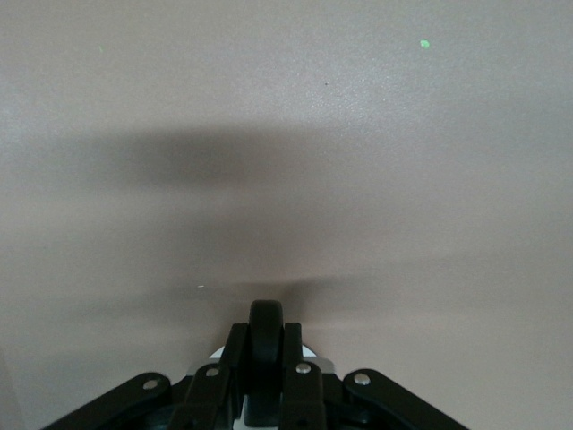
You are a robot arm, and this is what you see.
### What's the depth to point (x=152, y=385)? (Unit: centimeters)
About 10.8 cm.

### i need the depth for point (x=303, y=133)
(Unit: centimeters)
About 18.0 cm.

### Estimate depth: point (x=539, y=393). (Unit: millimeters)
About 225 mm.

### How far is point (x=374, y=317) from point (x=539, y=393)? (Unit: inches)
About 5.0 in.

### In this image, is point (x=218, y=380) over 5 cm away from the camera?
Yep.

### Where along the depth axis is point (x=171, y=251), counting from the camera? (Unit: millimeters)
About 197 mm.

